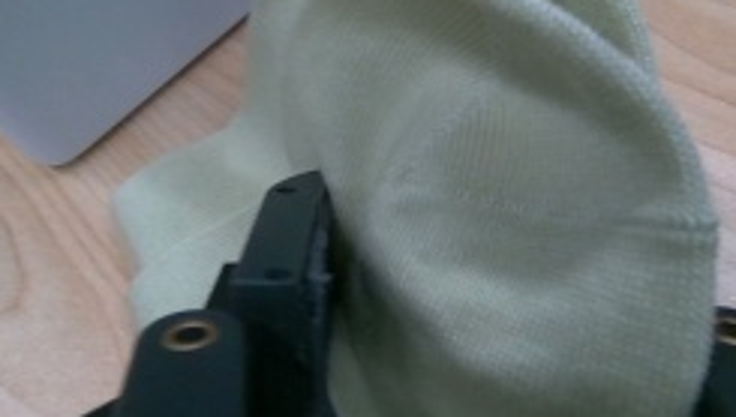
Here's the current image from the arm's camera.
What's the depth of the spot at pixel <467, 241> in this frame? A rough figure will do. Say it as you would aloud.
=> Seven centimetres
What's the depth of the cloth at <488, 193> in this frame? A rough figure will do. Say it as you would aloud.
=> Seven centimetres
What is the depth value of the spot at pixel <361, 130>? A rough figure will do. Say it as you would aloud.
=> Eight centimetres
